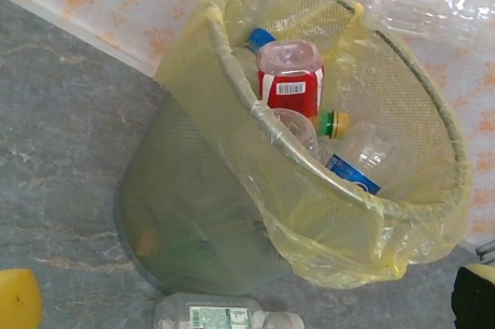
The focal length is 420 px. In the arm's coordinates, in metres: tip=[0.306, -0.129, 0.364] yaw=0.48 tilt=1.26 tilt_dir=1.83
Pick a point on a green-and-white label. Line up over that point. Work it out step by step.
Green-and-white label: at (211, 323)
Spot straight below the gripper: below the image
Offset right in the image ~ 0.150 m
Offset up in the image ~ 0.097 m
Image right, in the arm's axes = (cos(yaw), sin(yaw)) = (cos(0.48), sin(0.48)) = (0.887, 0.462)
Image up, in the arm's axes = (-sin(yaw), cos(yaw)) = (-0.462, 0.887)
Move = offset right * image right + offset up * image up = 0.150 * (0.887, 0.462) + 0.097 * (-0.462, 0.887) = (0.088, 0.155) m
Goal = tip + move = (0.306, -0.129) + (0.088, 0.155) = (0.394, 0.026) m
Length of the move = sqrt(0.088**2 + 0.155**2) = 0.178 m
Lined up already (within 0.02 m)? 0.178 >= 0.02, so no
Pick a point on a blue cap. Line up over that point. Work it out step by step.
Blue cap: at (258, 38)
Spot straight below the gripper: below the image
Offset right in the image ~ 0.102 m
Offset up in the image ~ 0.326 m
Image right, in the arm's axes = (cos(yaw), sin(yaw)) = (cos(0.48), sin(0.48)) = (0.887, 0.462)
Image up, in the arm's axes = (-sin(yaw), cos(yaw)) = (-0.462, 0.887)
Move = offset right * image right + offset up * image up = 0.102 * (0.887, 0.462) + 0.326 * (-0.462, 0.887) = (-0.060, 0.336) m
Goal = tip + move = (0.306, -0.129) + (-0.060, 0.336) = (0.246, 0.207) m
Length of the move = sqrt((-0.060)**2 + 0.336**2) = 0.341 m
Lined up already (within 0.02 m)? 0.341 >= 0.02, so no
